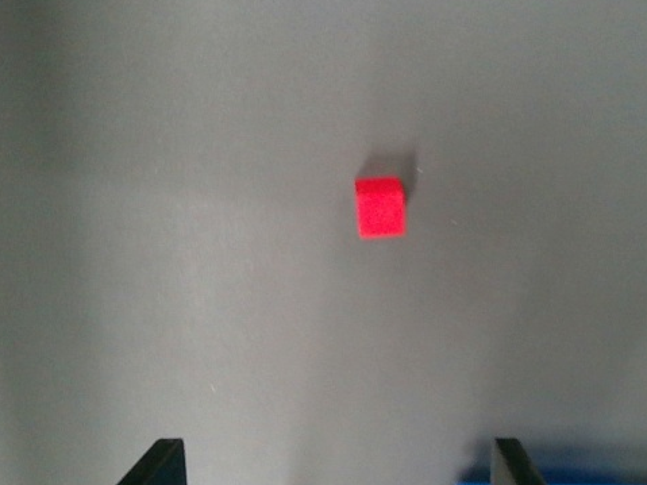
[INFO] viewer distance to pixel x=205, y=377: 50 cm
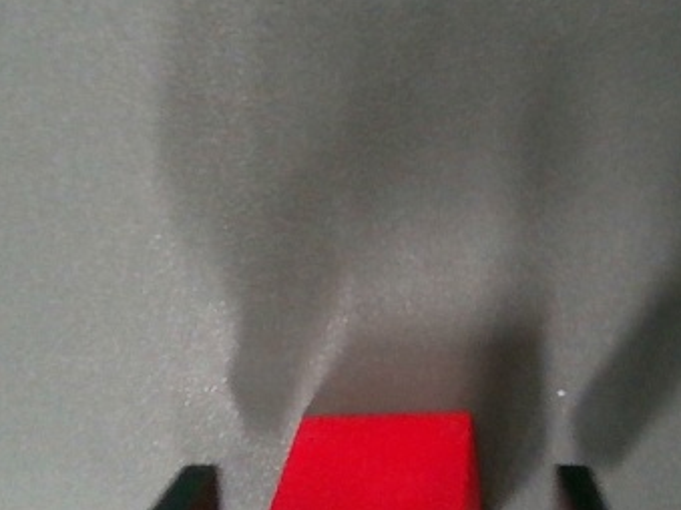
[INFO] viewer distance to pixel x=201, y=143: 13 cm
